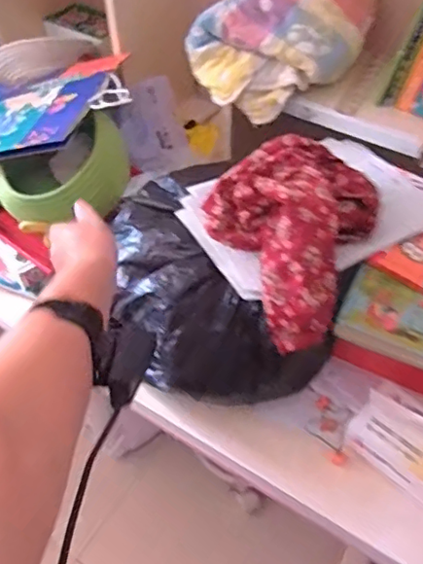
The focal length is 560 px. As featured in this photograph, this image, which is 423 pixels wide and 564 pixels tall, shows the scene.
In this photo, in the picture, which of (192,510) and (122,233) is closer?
(122,233)

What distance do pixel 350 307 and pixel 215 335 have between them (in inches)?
6.56

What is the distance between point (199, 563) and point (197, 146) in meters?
0.879

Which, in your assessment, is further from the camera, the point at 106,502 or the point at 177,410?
the point at 106,502

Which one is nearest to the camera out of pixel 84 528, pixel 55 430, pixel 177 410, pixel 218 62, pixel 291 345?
pixel 55 430

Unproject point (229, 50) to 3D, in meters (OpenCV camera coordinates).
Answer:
(0.028, -0.348, 0.823)

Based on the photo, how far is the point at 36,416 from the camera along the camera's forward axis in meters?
0.359

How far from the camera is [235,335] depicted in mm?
683

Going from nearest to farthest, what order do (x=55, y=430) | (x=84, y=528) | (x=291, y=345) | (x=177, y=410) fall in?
(x=55, y=430)
(x=291, y=345)
(x=177, y=410)
(x=84, y=528)

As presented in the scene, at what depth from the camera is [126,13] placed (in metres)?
0.955

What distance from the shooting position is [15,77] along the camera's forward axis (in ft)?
3.521

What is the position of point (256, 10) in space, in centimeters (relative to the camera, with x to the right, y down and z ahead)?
(6.5, -39.4, 78.9)

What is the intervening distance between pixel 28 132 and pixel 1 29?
47.4 cm

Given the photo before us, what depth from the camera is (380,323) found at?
26.02 inches

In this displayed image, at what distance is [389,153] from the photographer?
0.811 m

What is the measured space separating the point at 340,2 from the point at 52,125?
1.533ft

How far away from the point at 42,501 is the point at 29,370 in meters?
0.081

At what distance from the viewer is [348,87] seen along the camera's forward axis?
0.856 m

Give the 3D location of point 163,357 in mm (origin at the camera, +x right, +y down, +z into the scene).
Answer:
(-56, 89, 680)

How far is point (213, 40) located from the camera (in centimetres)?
82.2

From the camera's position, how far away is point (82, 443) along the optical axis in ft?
4.110

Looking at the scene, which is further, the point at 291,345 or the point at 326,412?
the point at 326,412

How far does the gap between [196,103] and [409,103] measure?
485mm
